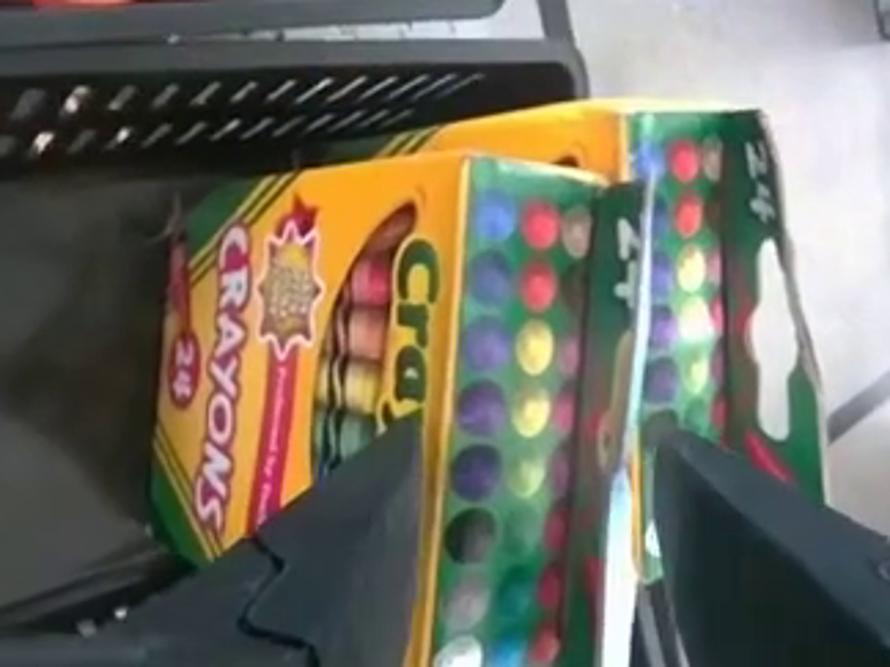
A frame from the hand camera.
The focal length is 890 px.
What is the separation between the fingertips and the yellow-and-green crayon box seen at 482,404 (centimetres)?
1.2 centimetres

